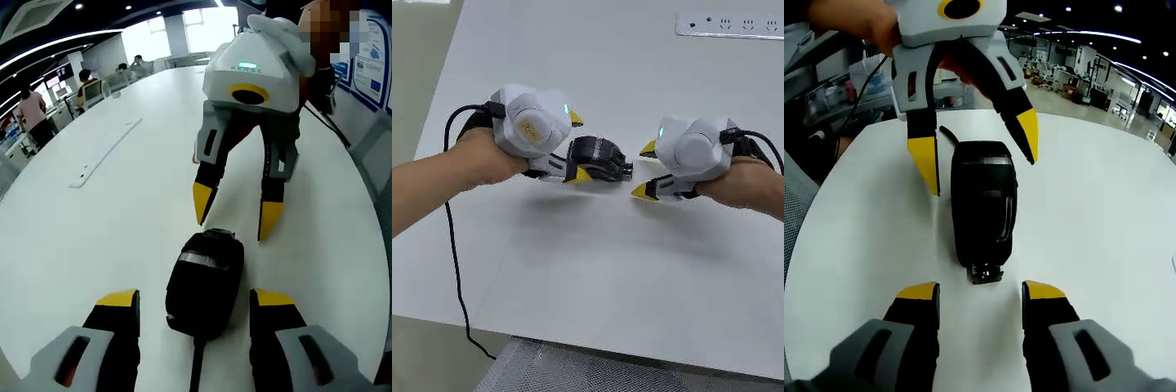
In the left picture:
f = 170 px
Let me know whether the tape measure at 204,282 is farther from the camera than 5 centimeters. Yes
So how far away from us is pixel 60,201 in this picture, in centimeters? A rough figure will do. Roughly 29 centimeters
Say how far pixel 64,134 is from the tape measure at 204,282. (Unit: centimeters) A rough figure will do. Roughly 89 centimeters
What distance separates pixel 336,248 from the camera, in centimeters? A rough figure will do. Roughly 16 centimeters
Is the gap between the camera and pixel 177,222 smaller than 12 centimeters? No
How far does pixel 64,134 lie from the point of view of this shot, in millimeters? Roughly 613 millimeters
